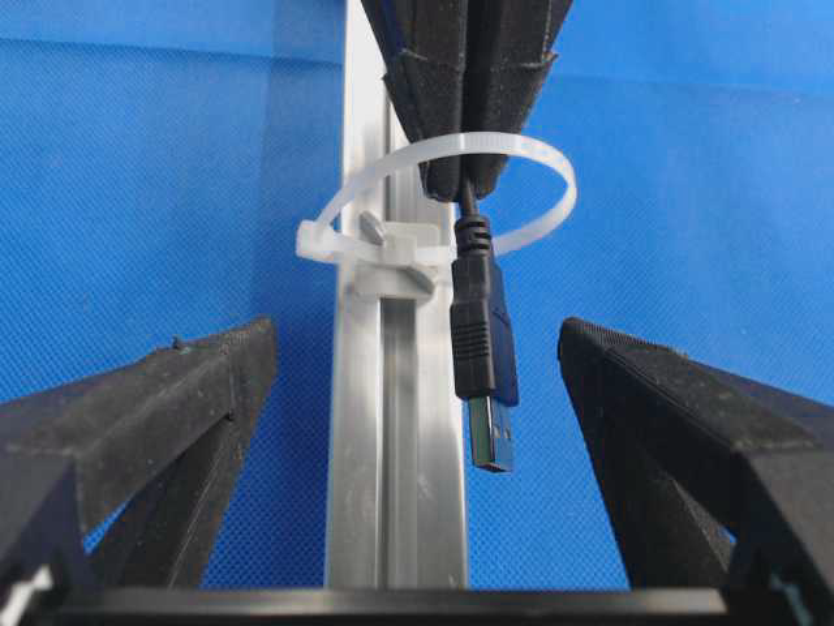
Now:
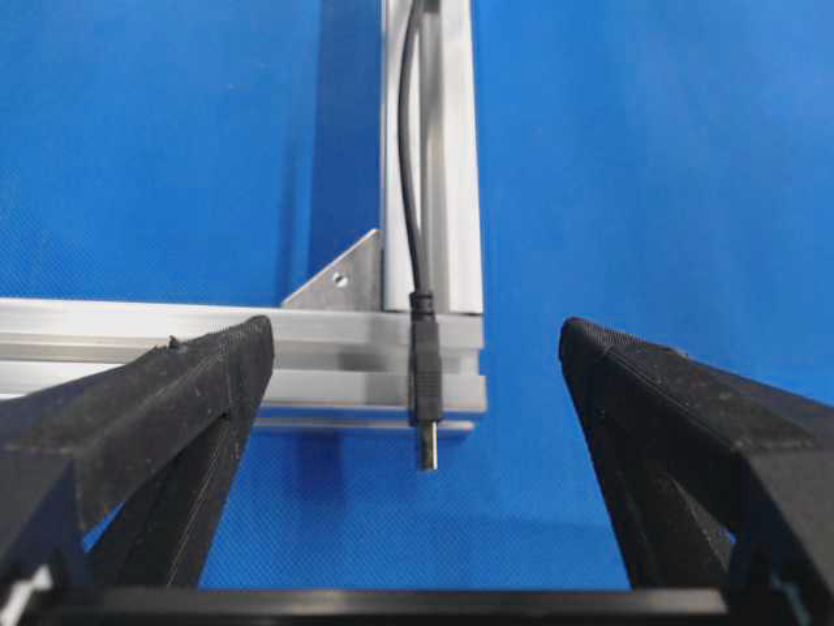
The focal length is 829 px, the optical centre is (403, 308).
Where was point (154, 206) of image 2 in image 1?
out of view
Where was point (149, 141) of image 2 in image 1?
out of view
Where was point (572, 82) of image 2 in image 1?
hidden
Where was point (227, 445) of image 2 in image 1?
on the gripper
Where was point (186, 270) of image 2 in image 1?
out of view
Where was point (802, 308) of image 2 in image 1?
out of view
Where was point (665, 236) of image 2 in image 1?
out of view
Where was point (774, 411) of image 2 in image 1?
on the gripper
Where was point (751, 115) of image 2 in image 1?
out of view
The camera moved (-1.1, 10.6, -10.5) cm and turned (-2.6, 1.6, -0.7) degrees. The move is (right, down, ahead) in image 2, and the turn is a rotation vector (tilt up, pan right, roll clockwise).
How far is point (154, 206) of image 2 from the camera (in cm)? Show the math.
In image 1: out of view, so can't triangulate
Estimated depth ~ 26.7 cm
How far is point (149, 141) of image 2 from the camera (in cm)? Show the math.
In image 1: out of view, so can't triangulate
Estimated depth ~ 27.7 cm
